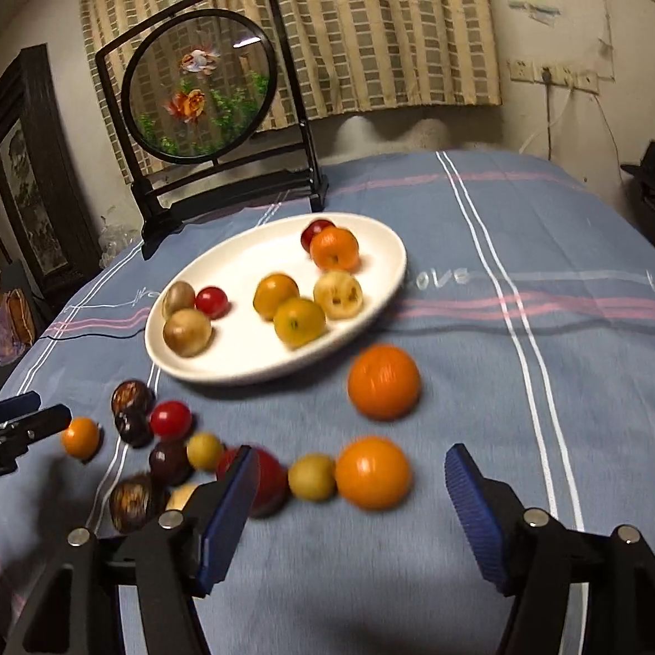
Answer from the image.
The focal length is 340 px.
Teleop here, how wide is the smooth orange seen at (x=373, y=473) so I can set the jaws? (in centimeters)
Approximately 3.7cm.
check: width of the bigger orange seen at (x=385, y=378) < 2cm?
Nope.
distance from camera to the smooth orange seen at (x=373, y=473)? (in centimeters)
Approximately 15.3cm.
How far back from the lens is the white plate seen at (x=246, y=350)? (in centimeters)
Approximately 27.4cm.
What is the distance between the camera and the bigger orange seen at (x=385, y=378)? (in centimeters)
Approximately 19.2cm.
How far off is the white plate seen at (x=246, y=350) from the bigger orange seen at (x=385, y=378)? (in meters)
Approximately 0.137m.
